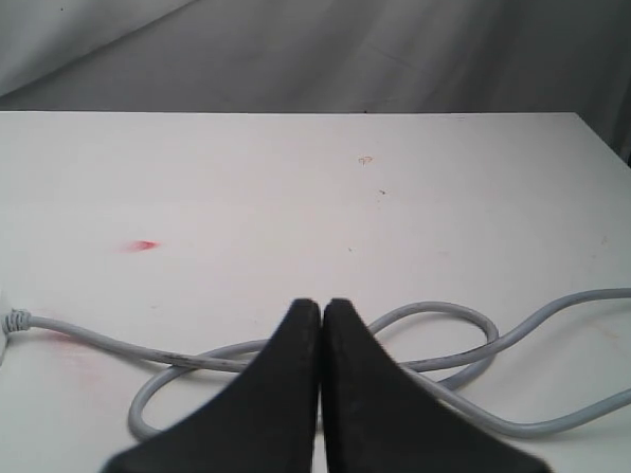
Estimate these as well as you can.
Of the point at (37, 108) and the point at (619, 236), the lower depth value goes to the point at (619, 236).
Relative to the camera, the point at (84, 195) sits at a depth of 51.0 cm.
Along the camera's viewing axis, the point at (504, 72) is 93.1 cm out.
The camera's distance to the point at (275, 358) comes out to 8.8 cm.
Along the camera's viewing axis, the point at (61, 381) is 33.3 cm out.
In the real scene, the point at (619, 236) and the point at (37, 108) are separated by 94.4 cm, point to point.
